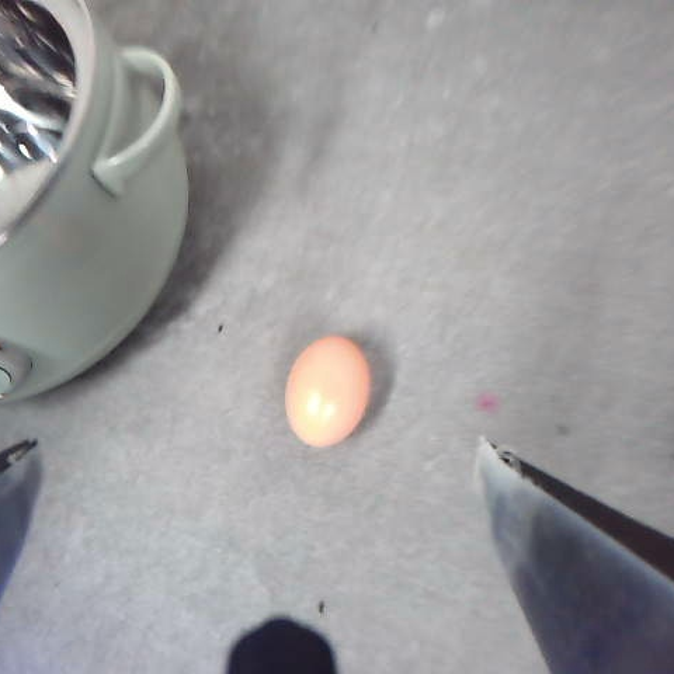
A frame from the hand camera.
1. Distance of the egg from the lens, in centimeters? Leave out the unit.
31.9
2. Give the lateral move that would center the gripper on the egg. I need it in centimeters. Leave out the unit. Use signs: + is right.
+2.8
